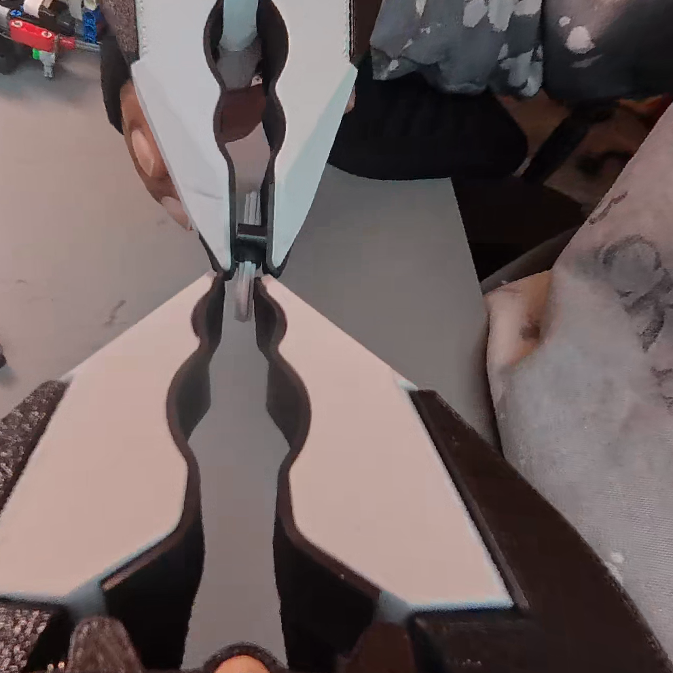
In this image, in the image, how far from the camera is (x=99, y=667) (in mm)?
53

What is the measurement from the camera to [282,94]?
15.2 centimetres

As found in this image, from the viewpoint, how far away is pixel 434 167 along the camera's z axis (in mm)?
363

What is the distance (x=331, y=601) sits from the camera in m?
0.07

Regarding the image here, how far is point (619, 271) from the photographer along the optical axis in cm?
28.0

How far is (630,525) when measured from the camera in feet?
0.72

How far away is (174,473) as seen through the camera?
76 millimetres

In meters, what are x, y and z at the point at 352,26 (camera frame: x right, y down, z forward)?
(0.002, -0.090, 0.162)

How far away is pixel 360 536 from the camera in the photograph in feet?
0.24

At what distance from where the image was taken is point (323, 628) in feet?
0.25

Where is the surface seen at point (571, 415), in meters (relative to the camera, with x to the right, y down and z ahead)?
(0.091, 0.033, 0.247)
